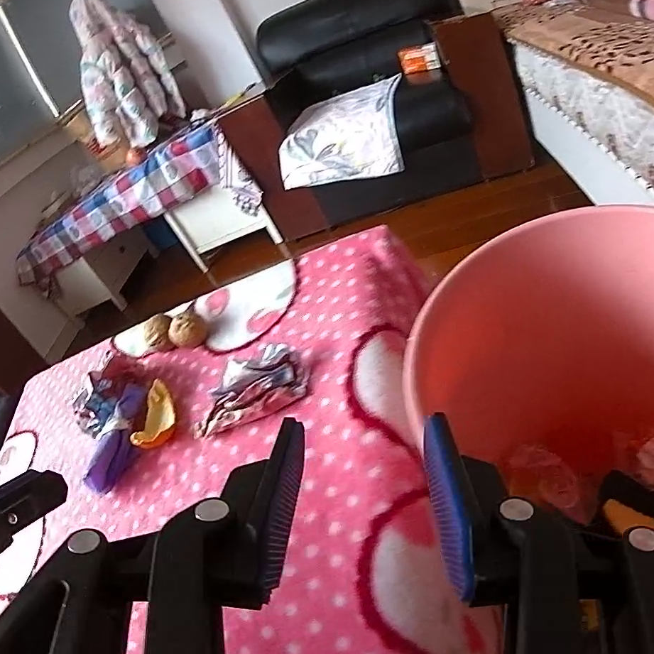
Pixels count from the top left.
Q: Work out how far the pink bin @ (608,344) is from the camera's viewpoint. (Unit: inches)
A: 11.4 in
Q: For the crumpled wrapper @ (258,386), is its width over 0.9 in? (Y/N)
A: Y
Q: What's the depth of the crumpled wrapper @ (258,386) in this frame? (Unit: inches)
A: 10.9 in
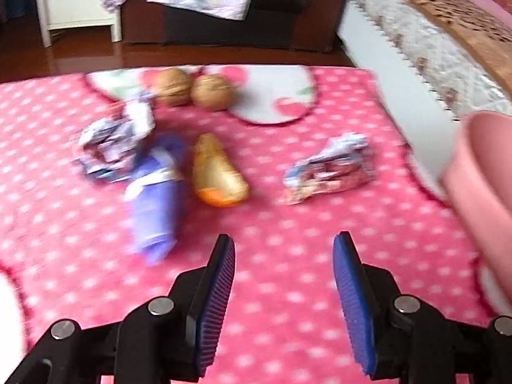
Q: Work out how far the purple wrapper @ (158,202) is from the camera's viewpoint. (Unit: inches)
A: 7.6 in
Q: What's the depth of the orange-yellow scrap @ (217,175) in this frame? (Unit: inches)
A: 9.5 in
